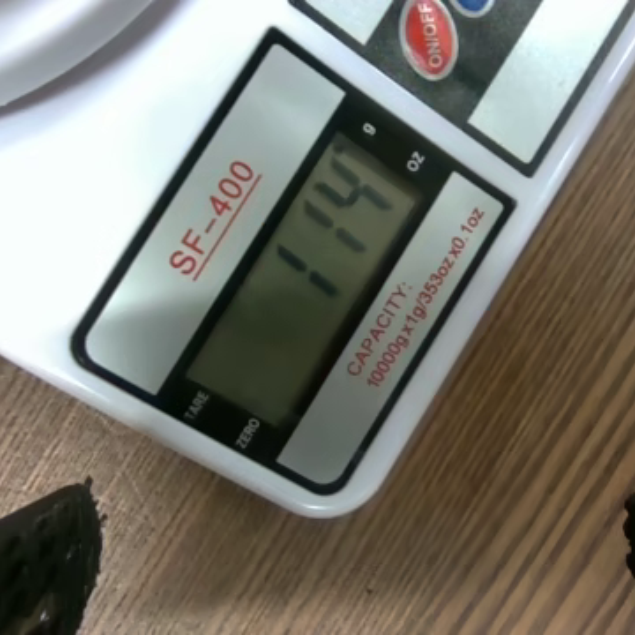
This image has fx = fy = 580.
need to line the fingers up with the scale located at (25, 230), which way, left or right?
Left.
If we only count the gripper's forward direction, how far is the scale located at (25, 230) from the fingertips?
Approximately 2.1cm.
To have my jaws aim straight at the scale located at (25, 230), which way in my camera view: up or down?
Up.
